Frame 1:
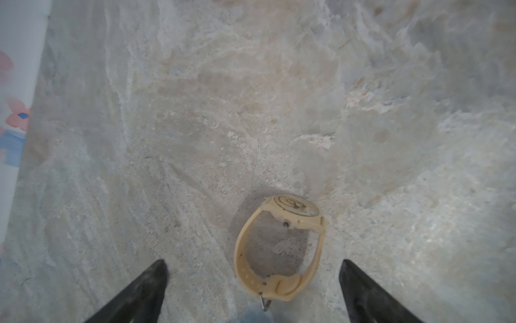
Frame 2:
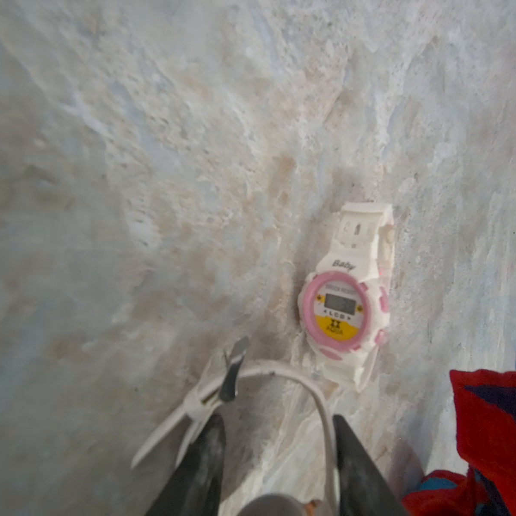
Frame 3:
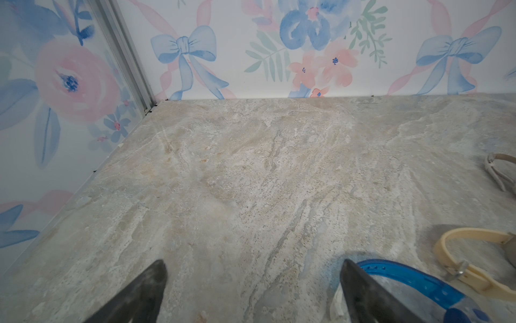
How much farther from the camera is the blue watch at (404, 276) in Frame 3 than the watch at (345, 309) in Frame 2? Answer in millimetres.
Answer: 37mm
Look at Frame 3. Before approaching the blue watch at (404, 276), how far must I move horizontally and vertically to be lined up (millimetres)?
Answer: Right 116mm; down 46mm
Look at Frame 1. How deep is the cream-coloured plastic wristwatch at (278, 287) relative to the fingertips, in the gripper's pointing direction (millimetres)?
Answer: Around 12mm
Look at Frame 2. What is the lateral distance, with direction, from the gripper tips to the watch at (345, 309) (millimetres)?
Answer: Right 23mm
